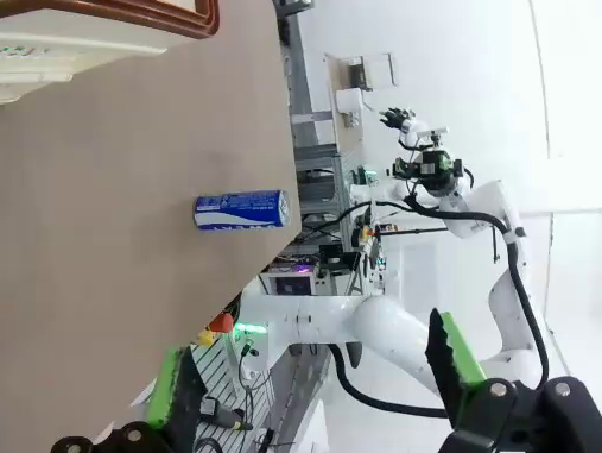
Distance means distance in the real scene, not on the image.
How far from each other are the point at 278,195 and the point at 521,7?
4.151 m

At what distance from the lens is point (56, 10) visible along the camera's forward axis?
0.128 m

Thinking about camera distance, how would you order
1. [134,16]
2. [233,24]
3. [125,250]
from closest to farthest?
[134,16] < [125,250] < [233,24]

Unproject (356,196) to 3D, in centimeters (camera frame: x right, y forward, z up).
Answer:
(37.5, 286.6, 19.9)

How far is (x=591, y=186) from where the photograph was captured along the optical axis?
371.5 centimetres

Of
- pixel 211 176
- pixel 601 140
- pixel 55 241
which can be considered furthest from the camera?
pixel 601 140

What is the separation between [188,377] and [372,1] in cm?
452.5

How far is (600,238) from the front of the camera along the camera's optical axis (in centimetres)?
373.6

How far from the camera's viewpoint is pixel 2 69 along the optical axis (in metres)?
0.193

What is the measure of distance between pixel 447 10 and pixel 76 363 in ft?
14.310

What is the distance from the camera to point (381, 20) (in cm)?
398.9

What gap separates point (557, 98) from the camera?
11.821 ft

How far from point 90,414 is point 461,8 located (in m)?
4.397

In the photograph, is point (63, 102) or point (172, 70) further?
point (172, 70)

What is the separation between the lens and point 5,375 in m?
0.280

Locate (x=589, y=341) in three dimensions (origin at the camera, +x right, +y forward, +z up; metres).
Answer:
(3.135, 3.811, -1.224)

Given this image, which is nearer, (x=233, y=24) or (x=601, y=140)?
(x=233, y=24)

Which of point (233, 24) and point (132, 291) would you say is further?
point (233, 24)

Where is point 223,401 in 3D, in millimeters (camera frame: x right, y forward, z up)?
(-177, 933, -405)

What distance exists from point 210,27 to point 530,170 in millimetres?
4459

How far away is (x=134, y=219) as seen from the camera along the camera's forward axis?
47.2cm

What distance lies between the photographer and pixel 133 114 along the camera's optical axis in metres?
0.471

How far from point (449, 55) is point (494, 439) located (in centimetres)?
442.3
